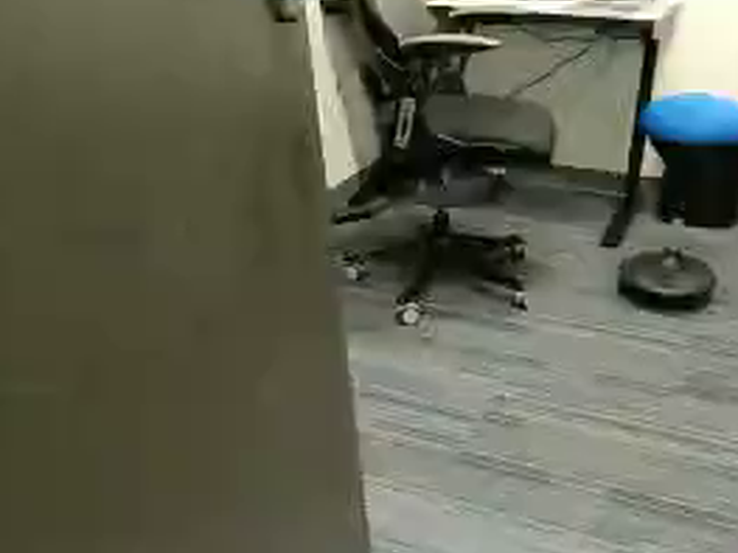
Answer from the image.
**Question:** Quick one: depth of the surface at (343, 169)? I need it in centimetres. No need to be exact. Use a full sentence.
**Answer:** The surface at (343, 169) is at a depth of 295 centimetres.

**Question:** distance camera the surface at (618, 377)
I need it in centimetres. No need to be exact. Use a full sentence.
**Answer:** The estimated depth of the surface at (618, 377) from the camera is 172 centimetres.

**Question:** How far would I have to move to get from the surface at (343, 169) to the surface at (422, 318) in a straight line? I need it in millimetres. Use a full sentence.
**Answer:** As the crow flies, the surface at (343, 169) to the surface at (422, 318) is 1052 millimetres.

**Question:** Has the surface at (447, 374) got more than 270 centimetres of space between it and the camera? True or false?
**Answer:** False.

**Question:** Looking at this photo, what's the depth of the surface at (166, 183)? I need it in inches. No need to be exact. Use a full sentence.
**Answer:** The surface at (166, 183) lies at roughly 17 inches from the camera.

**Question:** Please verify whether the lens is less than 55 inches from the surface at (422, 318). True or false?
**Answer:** False.

